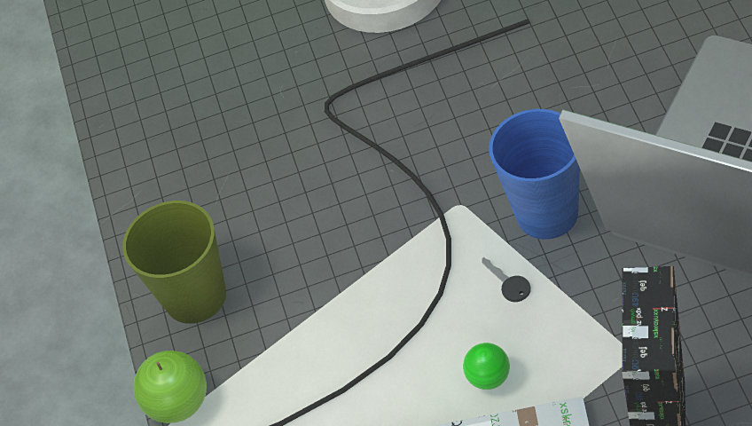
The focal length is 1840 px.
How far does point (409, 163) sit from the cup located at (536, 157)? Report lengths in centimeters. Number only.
14
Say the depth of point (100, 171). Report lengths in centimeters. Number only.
180
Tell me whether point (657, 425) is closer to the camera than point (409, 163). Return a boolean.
true
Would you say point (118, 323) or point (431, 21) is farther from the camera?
point (118, 323)
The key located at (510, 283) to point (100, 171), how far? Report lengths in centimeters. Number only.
44
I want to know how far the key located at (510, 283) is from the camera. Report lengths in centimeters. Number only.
163
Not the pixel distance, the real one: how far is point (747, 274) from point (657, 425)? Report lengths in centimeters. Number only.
23
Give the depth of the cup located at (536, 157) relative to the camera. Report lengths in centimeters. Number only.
165
